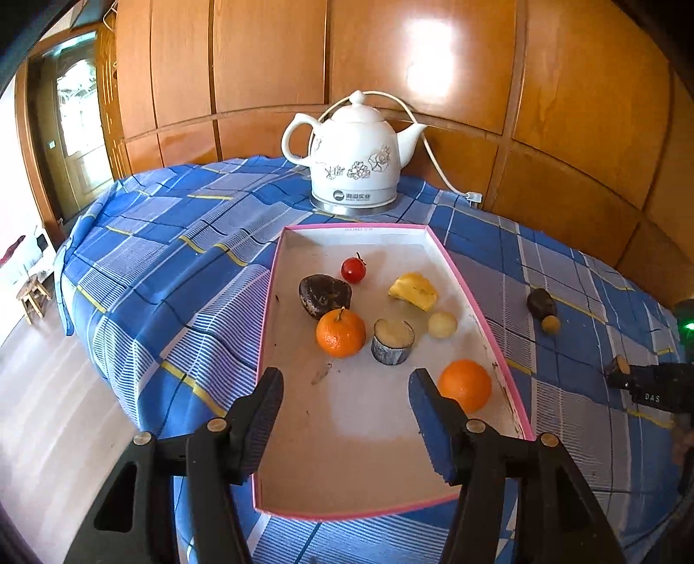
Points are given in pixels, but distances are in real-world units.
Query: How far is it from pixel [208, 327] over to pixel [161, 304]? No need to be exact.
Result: about 6 cm
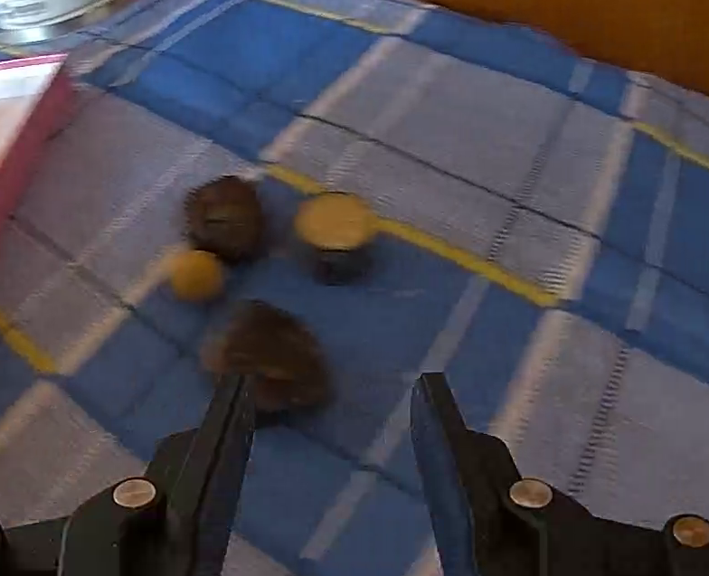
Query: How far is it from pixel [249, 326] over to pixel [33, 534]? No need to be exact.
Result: about 14 cm
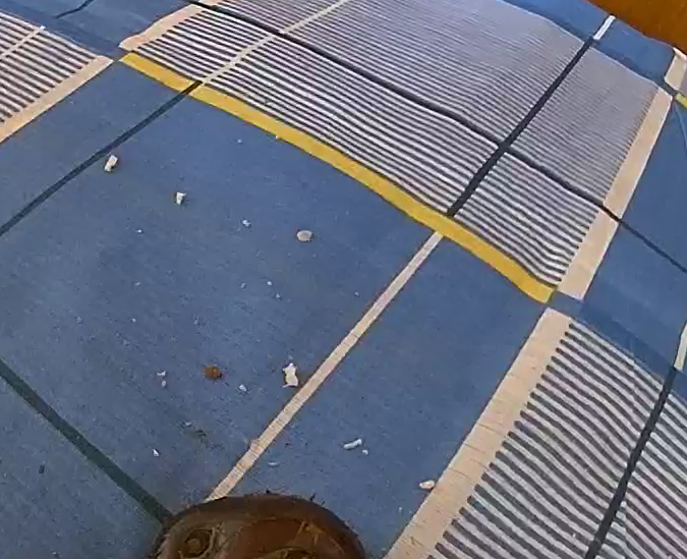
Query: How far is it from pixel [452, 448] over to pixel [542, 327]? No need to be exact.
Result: about 5 cm
